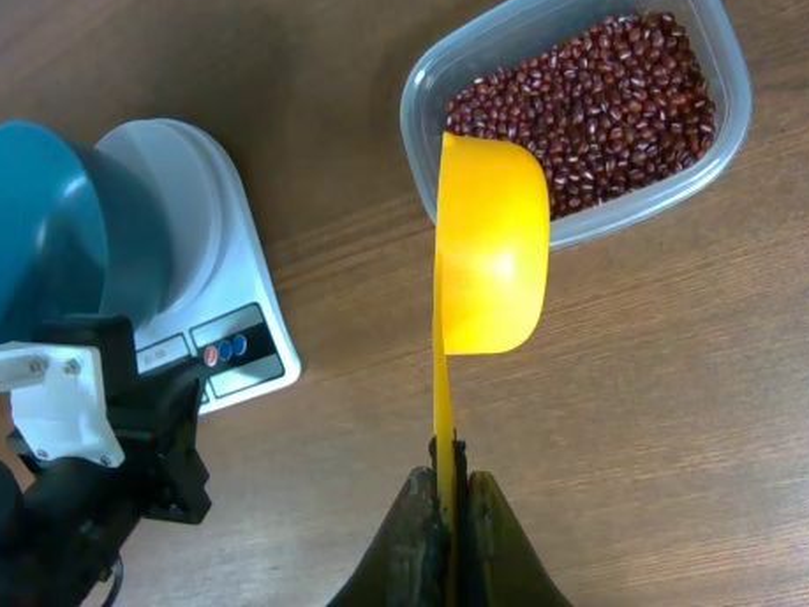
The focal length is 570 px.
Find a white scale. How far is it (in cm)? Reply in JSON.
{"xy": [221, 323], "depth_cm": 41.3}
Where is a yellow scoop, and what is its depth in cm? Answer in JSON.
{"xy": [490, 237], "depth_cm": 12.4}
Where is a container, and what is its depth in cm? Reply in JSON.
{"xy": [533, 22], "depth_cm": 28.7}
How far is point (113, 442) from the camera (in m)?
0.300
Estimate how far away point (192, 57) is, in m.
0.444
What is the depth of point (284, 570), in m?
0.427
